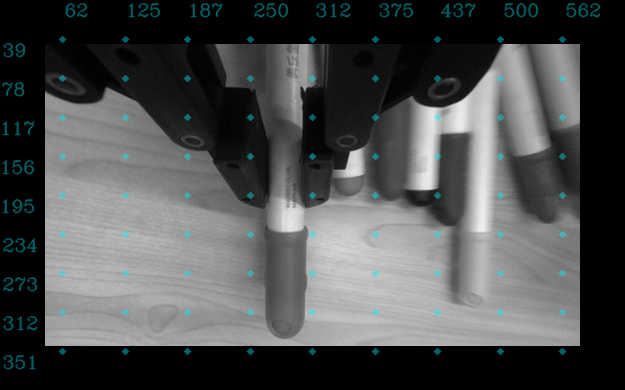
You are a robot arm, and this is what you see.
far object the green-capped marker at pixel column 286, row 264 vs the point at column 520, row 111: the point at column 520, row 111
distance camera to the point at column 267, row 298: 10 centimetres
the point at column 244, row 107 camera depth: 8 centimetres
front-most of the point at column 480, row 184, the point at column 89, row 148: the point at column 89, row 148
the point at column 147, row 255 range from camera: 12 centimetres
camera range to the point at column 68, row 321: 12 centimetres
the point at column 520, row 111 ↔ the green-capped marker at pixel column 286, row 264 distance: 14 centimetres
